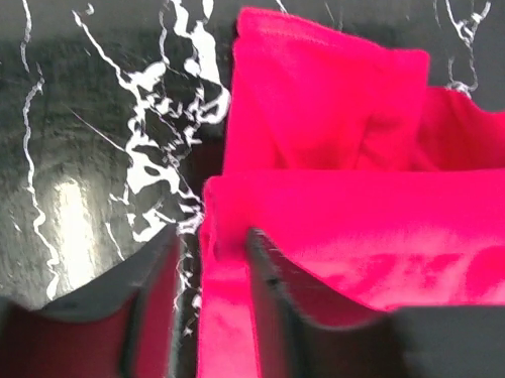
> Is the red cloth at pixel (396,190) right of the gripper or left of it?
right
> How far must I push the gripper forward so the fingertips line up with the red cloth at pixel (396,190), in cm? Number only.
2.5
